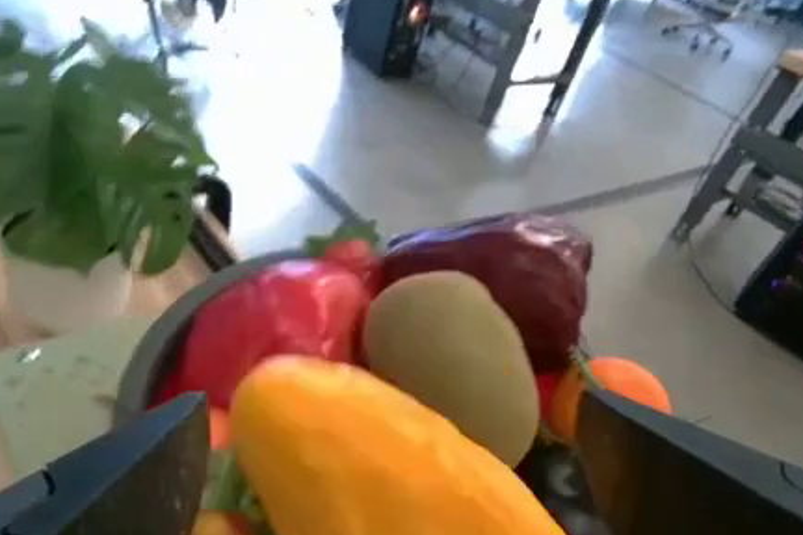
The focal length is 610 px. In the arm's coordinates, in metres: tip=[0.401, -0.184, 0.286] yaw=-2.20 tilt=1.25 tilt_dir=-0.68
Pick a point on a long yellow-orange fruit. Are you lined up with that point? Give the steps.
Long yellow-orange fruit: pixel (409, 519)
Going straight down, the gripper lands at: (382, 500)
Gap right in the image ≈ 0.006 m
Gap up in the image ≈ -0.003 m
Image right, in the arm's axes = (cos(yaw), sin(yaw)) = (cos(-2.20), sin(-2.20)) = (-0.589, -0.808)
Image up, in the arm's axes = (-sin(yaw), cos(yaw)) = (0.808, -0.589)
Move = gap right · image right + gap up · image up = 0.006 · (-0.589, -0.808) + (-0.003) · (0.808, -0.589) = (-0.006, -0.003) m
Goal = tip + move = (0.401, -0.184) + (-0.006, -0.003) = (0.395, -0.187) m
Distance to move = √((-0.006)² + (-0.003)²) = 0.007 m
Lined up (within 0.02 m)? 0.007 < 0.02, so yes
